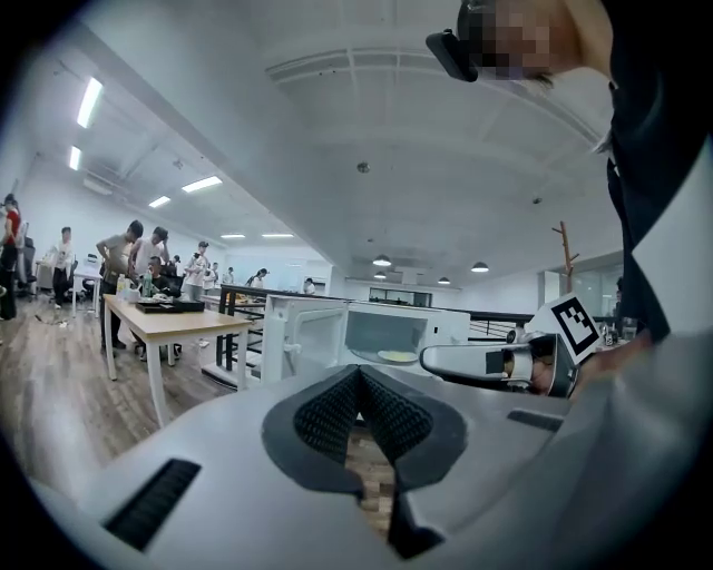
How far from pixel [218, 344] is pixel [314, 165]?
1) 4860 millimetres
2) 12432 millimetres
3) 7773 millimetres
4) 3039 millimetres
4
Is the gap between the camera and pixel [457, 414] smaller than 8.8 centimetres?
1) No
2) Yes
2
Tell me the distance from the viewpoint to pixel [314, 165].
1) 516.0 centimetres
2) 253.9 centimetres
2
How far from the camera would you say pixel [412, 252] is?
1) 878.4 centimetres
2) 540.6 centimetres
2
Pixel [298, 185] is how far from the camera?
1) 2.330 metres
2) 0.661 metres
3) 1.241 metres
1
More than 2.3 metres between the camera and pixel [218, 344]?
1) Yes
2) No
2
